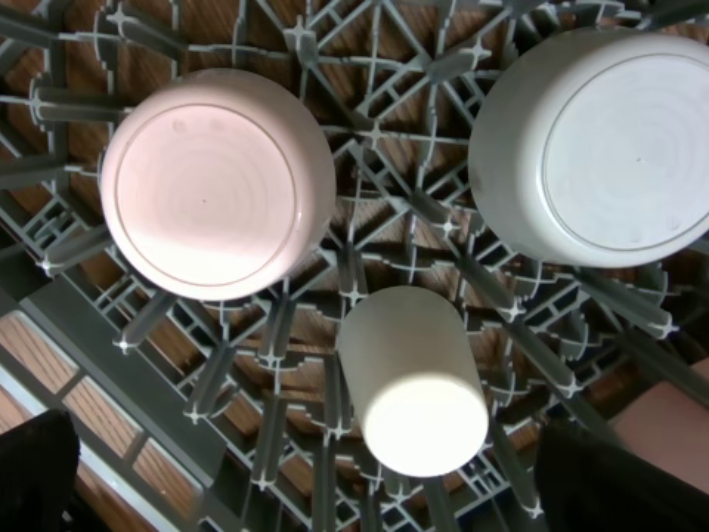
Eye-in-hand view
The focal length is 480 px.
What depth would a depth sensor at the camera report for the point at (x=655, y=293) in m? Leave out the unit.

0.301

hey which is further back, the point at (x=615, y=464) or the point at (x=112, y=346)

point at (x=112, y=346)

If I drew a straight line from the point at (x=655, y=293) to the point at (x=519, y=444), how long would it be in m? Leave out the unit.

0.135

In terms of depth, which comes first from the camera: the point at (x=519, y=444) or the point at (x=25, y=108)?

point at (x=25, y=108)

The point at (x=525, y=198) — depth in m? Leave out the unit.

0.220

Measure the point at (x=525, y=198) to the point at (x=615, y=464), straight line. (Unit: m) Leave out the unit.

0.159

